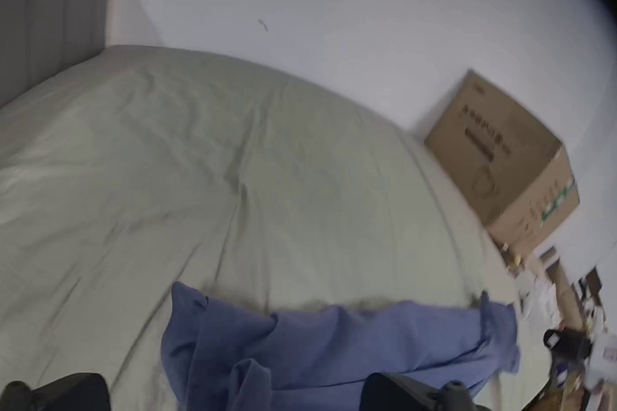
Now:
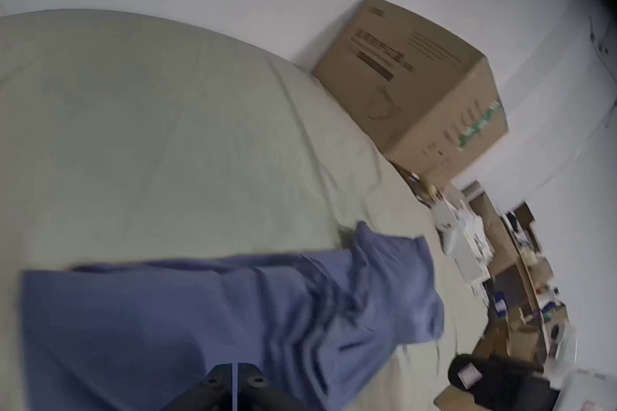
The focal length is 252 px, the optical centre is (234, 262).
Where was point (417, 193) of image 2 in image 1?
[507, 264]
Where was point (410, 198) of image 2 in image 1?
[503, 270]
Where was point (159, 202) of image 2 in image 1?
[407, 270]
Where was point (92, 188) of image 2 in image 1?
[379, 256]
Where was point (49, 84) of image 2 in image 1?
[305, 156]
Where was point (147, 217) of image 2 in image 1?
[406, 279]
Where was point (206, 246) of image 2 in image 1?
[428, 298]
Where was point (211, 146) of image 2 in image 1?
[413, 232]
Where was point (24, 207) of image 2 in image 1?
[353, 261]
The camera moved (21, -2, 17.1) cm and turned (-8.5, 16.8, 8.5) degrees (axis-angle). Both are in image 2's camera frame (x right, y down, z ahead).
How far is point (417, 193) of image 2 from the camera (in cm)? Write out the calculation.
Same point in image 1: (507, 264)
Lens distortion: too large to triangulate
Depth: about 62.0 cm
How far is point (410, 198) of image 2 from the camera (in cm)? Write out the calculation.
Same point in image 1: (503, 270)
Lens distortion: too large to triangulate
Depth: about 56.5 cm
